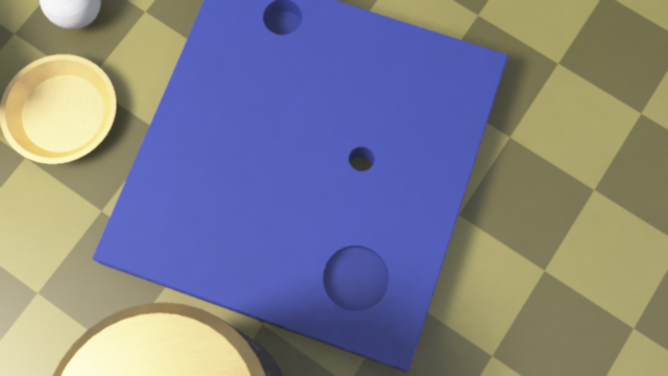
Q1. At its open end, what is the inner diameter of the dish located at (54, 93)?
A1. 5 centimetres

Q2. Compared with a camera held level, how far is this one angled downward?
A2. 75°

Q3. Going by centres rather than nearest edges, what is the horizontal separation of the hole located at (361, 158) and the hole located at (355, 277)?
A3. 6 centimetres

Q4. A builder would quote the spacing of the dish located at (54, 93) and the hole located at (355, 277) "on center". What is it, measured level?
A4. 17 centimetres

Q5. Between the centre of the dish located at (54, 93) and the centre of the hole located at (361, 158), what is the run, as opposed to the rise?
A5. 15 centimetres

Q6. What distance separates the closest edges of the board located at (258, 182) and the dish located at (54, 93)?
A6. 2 centimetres

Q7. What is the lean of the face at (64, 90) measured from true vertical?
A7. 90°

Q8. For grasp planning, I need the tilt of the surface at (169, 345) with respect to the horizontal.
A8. 0°

